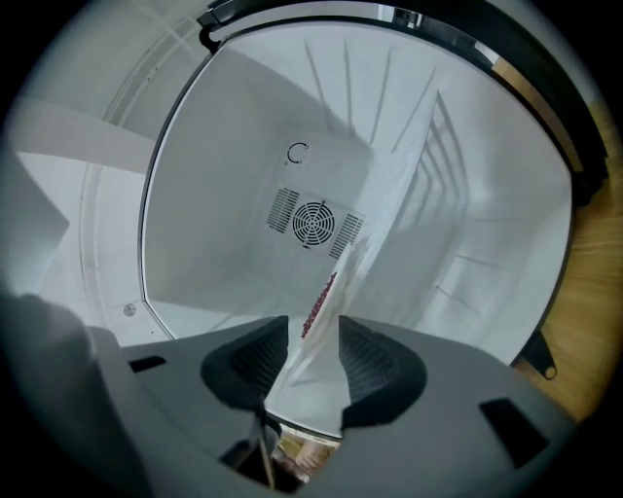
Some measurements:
- the spot at [305, 302]/the spot at [218, 130] closer to camera: The spot at [218, 130]
- depth reading for the spot at [430, 179]: 210 mm
- farther item, the spot at [277, 117] vs the spot at [274, 280]: The spot at [274, 280]
- proximity winner the spot at [258, 236] vs the spot at [384, 175]: The spot at [384, 175]
